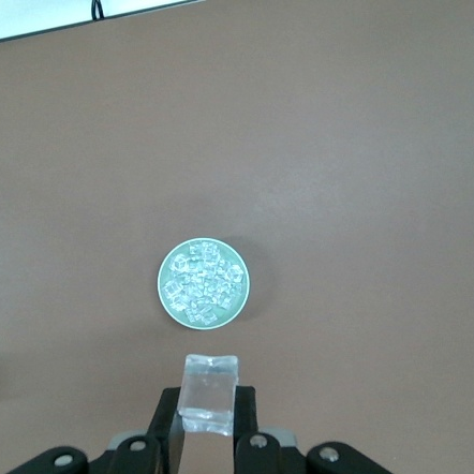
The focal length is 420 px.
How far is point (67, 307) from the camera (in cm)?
66.4
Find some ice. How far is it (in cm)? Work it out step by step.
Position in the image: (209, 375)
Opposite edges: (181, 391), (233, 396)
Apparent span = sqrt((233 - 181)**2 + (396 - 391)**2) = 52 px
Actual span ~ 1.9 cm
Depth = focal length * actual span / apparent span = 420 * 1.9 / 52 = 15.3 cm
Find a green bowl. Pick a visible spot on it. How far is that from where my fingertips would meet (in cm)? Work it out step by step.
Where the fingertips would meet: at (207, 410), depth ~ 16.4 cm
Green bowl: at (224, 315), depth ~ 61.8 cm
Forward = object depth - fingertip depth = 61.8 - 16.4 = 45.4 cm
Right of the fingertips ~ -0.5 cm
Down from the fingertips ~ 2.4 cm
Total distance = sqrt(forward**2 + right**2 + down**2) = sqrt(45.4**2 + (-0.5)**2 + 2.4**2) = 45.5 cm
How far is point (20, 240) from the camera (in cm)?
66.3
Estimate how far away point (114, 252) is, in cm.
66.0
